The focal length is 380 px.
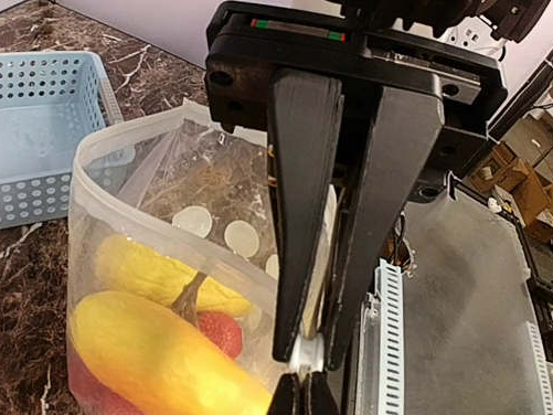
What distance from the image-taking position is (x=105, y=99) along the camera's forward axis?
392 mm

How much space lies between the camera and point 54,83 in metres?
0.424

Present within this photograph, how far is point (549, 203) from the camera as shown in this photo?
2546 mm

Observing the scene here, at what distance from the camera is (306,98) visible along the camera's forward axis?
0.098 m

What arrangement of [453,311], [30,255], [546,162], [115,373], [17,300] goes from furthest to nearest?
[546,162]
[453,311]
[30,255]
[17,300]
[115,373]

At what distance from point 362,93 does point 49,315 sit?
0.332 m

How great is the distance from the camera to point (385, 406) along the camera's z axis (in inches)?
14.97

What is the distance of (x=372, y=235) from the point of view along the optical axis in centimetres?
9.5

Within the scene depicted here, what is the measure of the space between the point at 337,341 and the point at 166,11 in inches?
29.46

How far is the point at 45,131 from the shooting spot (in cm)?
41.5

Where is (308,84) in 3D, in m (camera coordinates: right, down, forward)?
(0.009, -0.033, 0.098)

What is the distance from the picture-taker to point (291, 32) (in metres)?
0.104

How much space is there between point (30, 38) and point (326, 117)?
65.6cm

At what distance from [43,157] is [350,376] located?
1.435 ft

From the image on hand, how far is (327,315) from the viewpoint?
101mm

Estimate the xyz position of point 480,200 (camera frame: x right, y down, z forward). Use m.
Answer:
(0.493, -0.013, 0.825)

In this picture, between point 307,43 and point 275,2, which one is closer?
point 307,43

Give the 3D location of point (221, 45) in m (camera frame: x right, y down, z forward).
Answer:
(-0.017, -0.047, 0.103)

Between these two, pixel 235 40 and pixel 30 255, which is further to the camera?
pixel 30 255

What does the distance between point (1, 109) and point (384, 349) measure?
0.580m

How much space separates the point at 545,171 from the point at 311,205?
4.191 meters

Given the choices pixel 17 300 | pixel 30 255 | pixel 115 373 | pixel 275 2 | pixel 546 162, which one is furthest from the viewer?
pixel 546 162

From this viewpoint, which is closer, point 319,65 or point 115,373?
point 319,65
